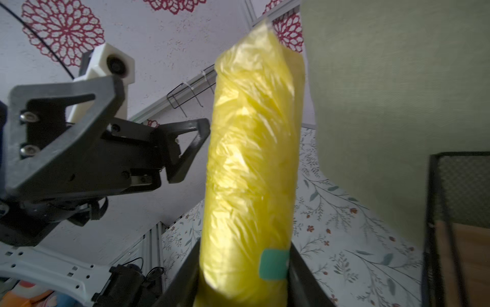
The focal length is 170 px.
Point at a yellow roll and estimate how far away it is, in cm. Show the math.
Pixel: (256, 126)
Endpoints: (207, 163), (297, 170)
Apparent size = sqrt((297 - 207)^2 + (170 - 163)^2) = 90 px
Real size: about 4.5 cm
Distance from the camera = focal length * real size / apparent size = 170 * 4.5 / 90 = 8.5 cm
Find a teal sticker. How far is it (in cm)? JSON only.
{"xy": [274, 258], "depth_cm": 7.4}
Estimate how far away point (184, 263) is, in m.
0.075
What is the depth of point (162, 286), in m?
0.486
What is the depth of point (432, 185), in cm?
17.3
